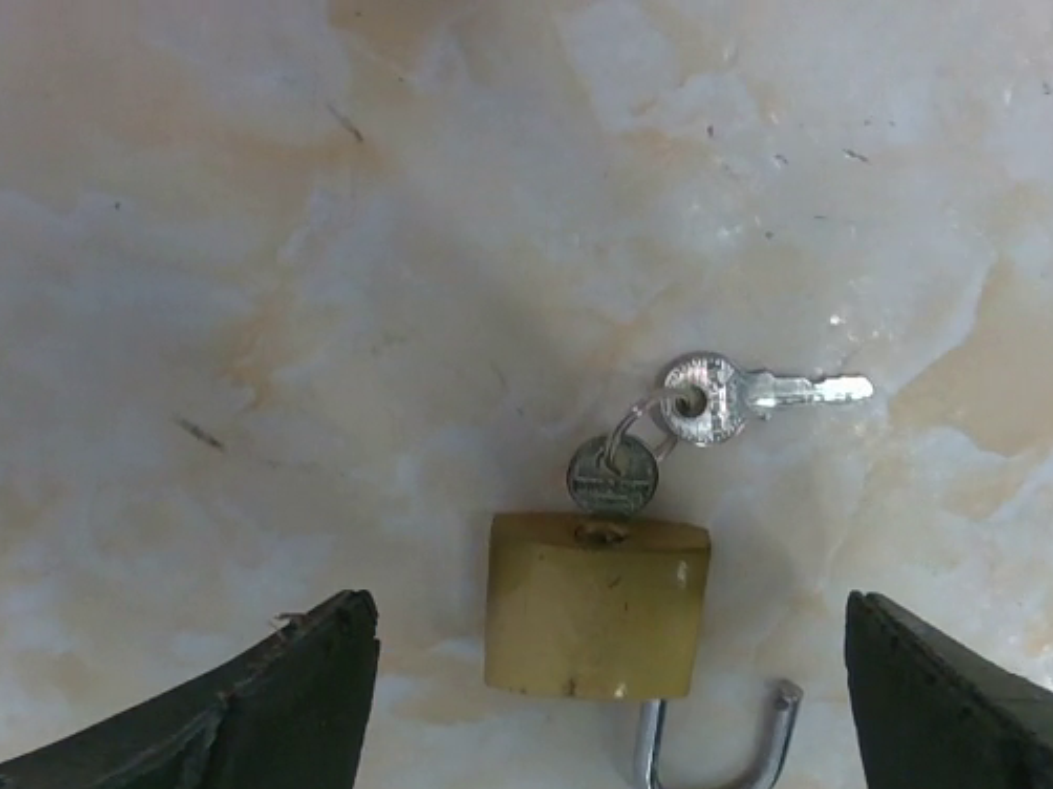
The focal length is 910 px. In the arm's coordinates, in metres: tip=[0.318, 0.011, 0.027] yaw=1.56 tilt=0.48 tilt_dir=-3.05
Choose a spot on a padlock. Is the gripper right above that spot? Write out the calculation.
Padlock: at (598, 580)
Where the gripper would land: (611, 607)
Error right in the image: about -0.002 m
Error up in the image: about 0.006 m
Image right, in the arm's axes = (cos(yaw), sin(yaw)) = (cos(1.56), sin(1.56)) = (0.011, 1.000)
Image up, in the arm's axes = (-sin(yaw), cos(yaw)) = (-1.000, 0.011)
Move = error right * image right + error up * image up = -0.002 * (0.011, 1.000) + 0.006 * (-1.000, 0.011) = (-0.006, -0.002) m
Target = tip + move = (0.318, 0.011) + (-0.006, -0.002) = (0.312, 0.009) m
Length of the move = sqrt((-0.006)^2 + (-0.002)^2) = 0.006 m
Lined up (within 0.02 m)? 0.006 < 0.02, so yes
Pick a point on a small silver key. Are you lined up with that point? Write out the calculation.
Small silver key: at (741, 395)
Where the gripper would land: (611, 607)
Error right in the image: about 0.021 m
Error up in the image: about 0.034 m
Image right, in the arm's axes = (cos(yaw), sin(yaw)) = (cos(1.56), sin(1.56)) = (0.011, 1.000)
Image up, in the arm's axes = (-sin(yaw), cos(yaw)) = (-1.000, 0.011)
Move = error right * image right + error up * image up = 0.021 * (0.011, 1.000) + 0.034 * (-1.000, 0.011) = (-0.034, 0.021) m
Target = tip + move = (0.318, 0.011) + (-0.034, 0.021) = (0.284, 0.032) m
Length of the move = sqrt((-0.034)^2 + 0.021^2) = 0.040 m
Lined up (within 0.02 m)? 0.040 >= 0.02, so no
